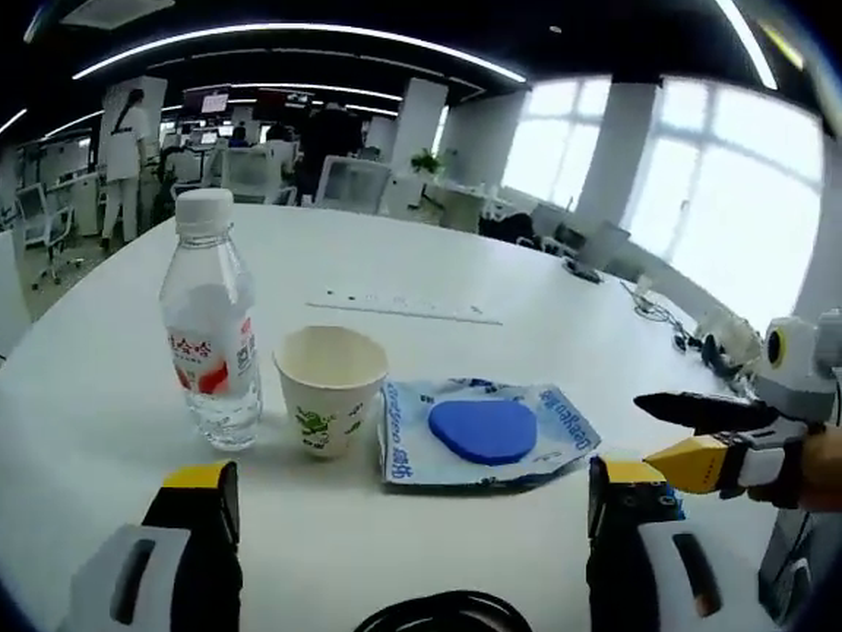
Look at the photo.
distant one of the blue-and-white packet, the paper cup	blue-and-white packet
the paper cup - width (centimetres)	6.7
depth reading for the white table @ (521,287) (centimetres)	65.3
Euclidean distance the paper cup @ (329,389) to the blue-and-white packet @ (415,452) (centimetres)	10.0
